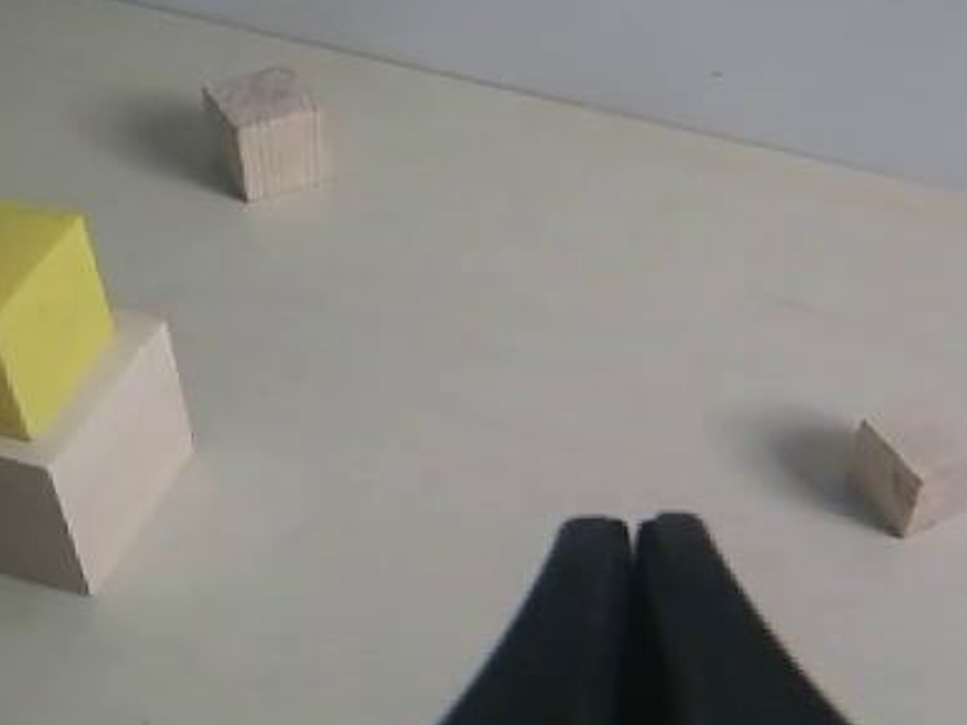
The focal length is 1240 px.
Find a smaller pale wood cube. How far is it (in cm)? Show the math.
Position in the image: (265, 117)
Edge pixels: (250, 74), (289, 191)
Size in the image = sqrt((289 - 250)^2 + (191 - 74)^2) = 123 px
Real size ≈ 6.8 cm
Distance = focal length * real size / size in the image = 1240 * 6.8 / 123 = 68.6 cm
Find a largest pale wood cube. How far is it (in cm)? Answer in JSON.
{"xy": [49, 512], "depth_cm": 45.9}
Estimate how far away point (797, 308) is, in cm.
65.2
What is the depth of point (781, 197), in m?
0.72
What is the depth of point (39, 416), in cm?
45.1
